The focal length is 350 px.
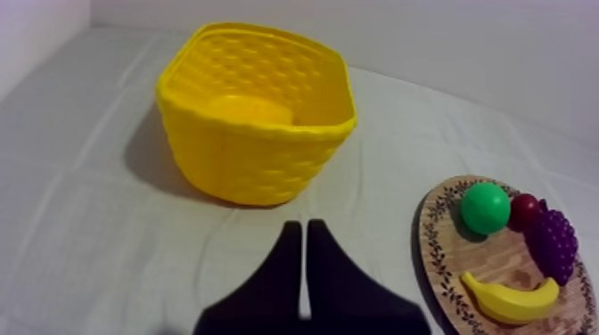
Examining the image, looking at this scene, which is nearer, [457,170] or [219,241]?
[219,241]

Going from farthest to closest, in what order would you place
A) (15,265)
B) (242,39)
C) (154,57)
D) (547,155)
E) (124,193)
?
1. (547,155)
2. (154,57)
3. (242,39)
4. (124,193)
5. (15,265)

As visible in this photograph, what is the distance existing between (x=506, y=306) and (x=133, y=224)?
15.64 inches

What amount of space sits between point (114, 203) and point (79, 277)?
9.7cm

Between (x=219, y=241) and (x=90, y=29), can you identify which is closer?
(x=219, y=241)

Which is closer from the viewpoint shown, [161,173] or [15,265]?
[15,265]

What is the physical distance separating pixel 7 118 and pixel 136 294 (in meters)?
0.373

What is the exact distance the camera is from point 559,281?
35.4 centimetres

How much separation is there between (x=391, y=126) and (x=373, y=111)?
0.045 meters

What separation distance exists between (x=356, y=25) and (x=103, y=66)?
494 millimetres

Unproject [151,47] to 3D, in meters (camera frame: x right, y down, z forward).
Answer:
(-0.292, -0.242, 0.604)

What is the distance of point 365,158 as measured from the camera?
488 millimetres

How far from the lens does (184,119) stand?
0.964 ft

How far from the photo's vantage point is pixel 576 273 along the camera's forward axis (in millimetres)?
386

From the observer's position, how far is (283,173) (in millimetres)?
332

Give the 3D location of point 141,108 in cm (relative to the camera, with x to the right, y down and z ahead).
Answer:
(-23.3, -9.1, 46.5)

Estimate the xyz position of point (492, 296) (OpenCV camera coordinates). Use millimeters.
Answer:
(202, 132, 302)

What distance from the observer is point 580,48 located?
2.022ft

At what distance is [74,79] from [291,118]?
0.383m

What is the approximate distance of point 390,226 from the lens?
39.4 centimetres

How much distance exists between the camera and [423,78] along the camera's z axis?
0.716 m

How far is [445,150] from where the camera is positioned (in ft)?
1.817

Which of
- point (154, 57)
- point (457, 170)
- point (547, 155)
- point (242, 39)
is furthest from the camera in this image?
point (547, 155)
